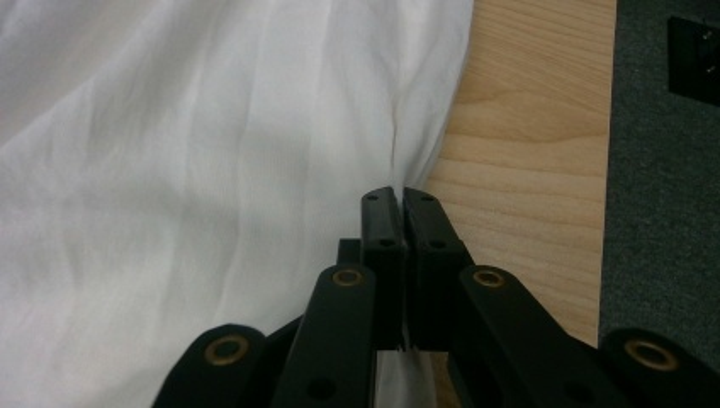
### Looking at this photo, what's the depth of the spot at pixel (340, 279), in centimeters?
7.3 cm

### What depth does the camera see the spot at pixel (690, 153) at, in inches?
36.6 in

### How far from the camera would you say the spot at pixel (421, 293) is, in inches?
3.0 in

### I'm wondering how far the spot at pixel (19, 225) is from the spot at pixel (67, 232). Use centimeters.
1.3 cm

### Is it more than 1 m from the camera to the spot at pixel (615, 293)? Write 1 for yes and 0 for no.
0

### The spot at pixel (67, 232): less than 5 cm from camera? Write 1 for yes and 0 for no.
0

